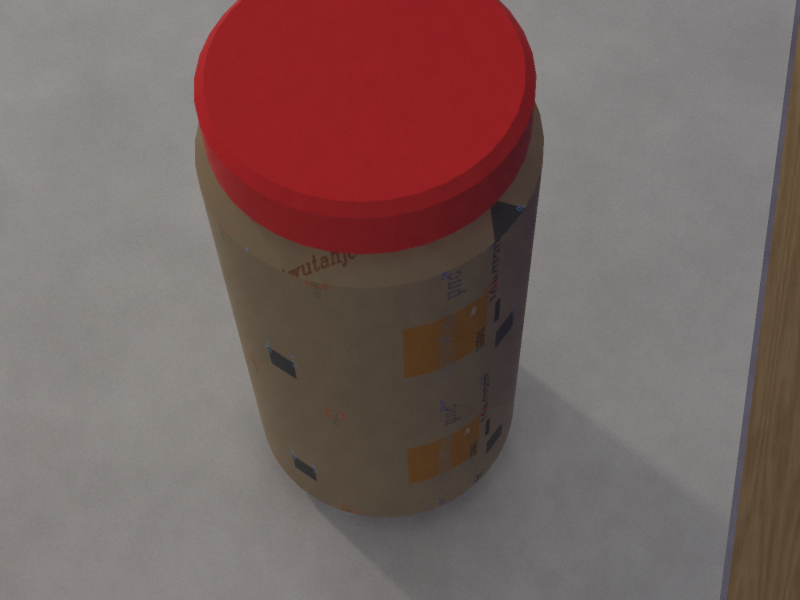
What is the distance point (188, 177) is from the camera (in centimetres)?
39.0

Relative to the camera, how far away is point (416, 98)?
0.747 ft

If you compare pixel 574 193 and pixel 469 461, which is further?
pixel 574 193

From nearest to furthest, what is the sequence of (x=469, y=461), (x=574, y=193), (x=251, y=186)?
1. (x=251, y=186)
2. (x=469, y=461)
3. (x=574, y=193)

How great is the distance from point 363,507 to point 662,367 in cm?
9.2

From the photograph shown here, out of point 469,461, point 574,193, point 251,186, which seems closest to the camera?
point 251,186

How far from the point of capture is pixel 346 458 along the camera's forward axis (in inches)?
11.74

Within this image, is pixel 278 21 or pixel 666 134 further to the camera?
pixel 666 134

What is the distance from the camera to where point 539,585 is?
0.32 metres

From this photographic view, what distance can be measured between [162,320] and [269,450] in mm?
51

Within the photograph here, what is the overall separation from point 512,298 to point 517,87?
5.2 centimetres

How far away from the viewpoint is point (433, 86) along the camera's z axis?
0.751ft

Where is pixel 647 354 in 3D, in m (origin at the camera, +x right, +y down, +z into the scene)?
(0.067, 0.015, 0.356)

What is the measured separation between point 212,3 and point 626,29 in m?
0.13

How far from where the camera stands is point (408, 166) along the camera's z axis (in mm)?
220

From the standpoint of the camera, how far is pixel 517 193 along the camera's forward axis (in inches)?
9.40

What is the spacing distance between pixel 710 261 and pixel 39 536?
197 millimetres

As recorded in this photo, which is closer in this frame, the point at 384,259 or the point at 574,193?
the point at 384,259

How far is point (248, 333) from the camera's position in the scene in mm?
274

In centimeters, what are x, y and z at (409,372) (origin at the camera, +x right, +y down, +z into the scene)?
(0.2, 1.5, 26.1)

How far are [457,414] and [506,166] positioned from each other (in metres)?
0.08

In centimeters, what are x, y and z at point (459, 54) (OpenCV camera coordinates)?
(1.1, -4.4, 23.3)

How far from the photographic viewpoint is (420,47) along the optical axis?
0.23m
